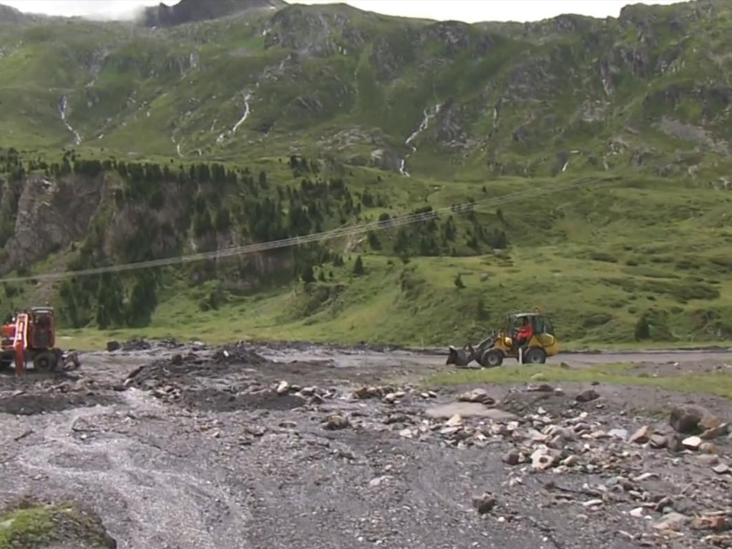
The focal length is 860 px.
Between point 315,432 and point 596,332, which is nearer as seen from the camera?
point 315,432

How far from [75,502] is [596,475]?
574 inches

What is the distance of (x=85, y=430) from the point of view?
3566 centimetres

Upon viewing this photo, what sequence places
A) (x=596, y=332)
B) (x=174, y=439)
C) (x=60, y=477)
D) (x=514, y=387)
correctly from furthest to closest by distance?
(x=596, y=332), (x=514, y=387), (x=174, y=439), (x=60, y=477)

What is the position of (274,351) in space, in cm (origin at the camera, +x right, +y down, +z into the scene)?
(-758, 646, 7258)

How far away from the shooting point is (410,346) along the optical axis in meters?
74.6

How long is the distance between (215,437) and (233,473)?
6201mm

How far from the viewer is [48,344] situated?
57683 millimetres

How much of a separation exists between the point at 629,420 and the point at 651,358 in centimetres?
2867

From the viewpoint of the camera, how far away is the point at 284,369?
5636cm

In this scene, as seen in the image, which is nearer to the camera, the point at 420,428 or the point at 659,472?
the point at 659,472

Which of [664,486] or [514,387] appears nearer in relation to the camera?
[664,486]

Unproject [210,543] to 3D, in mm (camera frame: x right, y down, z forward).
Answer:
(-3682, 6391, 20705)

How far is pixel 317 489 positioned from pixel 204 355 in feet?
135

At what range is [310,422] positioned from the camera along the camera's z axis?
36.2 m

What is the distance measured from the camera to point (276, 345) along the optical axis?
3073 inches

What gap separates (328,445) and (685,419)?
1261 centimetres

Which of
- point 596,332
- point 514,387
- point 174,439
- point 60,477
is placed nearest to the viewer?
point 60,477

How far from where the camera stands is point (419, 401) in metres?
41.1

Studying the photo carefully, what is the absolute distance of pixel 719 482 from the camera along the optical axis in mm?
23853

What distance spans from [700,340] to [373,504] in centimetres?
5893

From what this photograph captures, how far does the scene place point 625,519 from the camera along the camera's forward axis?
21.3m

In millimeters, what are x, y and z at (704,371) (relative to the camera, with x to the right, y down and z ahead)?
(18589, 5317, 46611)
